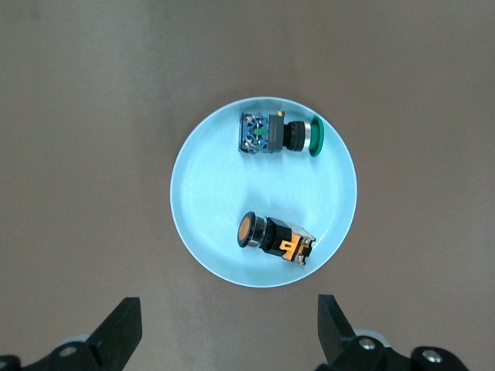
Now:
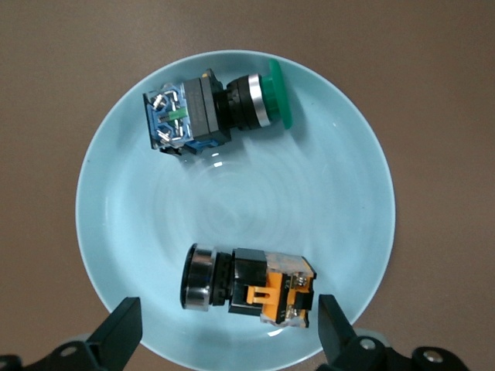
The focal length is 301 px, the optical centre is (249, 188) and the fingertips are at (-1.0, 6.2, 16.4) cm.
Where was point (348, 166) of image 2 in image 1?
[334, 184]
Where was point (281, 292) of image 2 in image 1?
[297, 245]
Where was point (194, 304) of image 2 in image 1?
[250, 246]
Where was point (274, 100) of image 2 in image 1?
[315, 140]
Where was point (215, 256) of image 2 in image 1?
[266, 221]
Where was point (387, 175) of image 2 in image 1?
[355, 195]
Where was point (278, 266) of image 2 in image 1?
[297, 232]
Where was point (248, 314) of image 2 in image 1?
[275, 254]
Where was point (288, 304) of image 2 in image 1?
[298, 252]
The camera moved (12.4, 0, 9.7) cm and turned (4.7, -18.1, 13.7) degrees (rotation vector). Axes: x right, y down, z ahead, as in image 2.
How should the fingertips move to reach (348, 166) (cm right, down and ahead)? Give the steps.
Same point in image 1: (334, 184)
Lens distortion: small
Corrected for the turn = (334, 184) rotated by (-4.7, 18.1, -13.7) degrees = (449, 174)
Shift in x = 449 - 348 = 101 px
Pixels from centre = 449 - 249 = 200 px
Depth = (focal length × move right - pixels from centre × move ahead) / shift = (301 × 12.4 - 200 × 9.7) / 101 = (3732.4 - 1940) / 101 = 1792.4 / 101 = 17.7 cm
Right of the camera = (x - centre x) × depth / focal length = (348 - 249) × 17.7 / 301 = 5.8 cm
Down from the camera = (y - centre y) × depth / focal length = (166 - 188) × 17.7 / 301 = -1.3 cm
Offset = (right, down, depth) - fingertips = (5.8, -1.3, 17.7) - (-1.0, 6.2, 16.4) = (6.8, -7.5, 1.3) cm
Between the fingers? no
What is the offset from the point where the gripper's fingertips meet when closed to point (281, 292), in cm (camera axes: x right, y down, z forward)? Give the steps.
Same point in image 1: (297, 245)
Lens distortion: small
Corrected for the turn = (297, 245) rotated by (-4.7, 18.1, -13.7) degrees = (422, 252)
Shift in x = 422 - 281 = 141 px
Pixels from centre = 422 - 249 = 173 px
Depth = (focal length × move right - pixels from centre × move ahead) / shift = (301 × 12.4 - 173 × 9.7) / 141 = (3732.4 - 1678.1) / 141 = 2054.3 / 141 = 14.6 cm
Right of the camera = (x - centre x) × depth / focal length = (281 - 249) × 14.6 / 301 = 1.6 cm
Down from the camera = (y - centre y) × depth / focal length = (292 - 188) × 14.6 / 301 = 5.0 cm
Offset = (right, down, depth) - fingertips = (1.6, 5.0, 14.6) - (-1.0, 6.2, 16.4) = (2.6, -1.2, -1.8) cm
Between the fingers? maybe
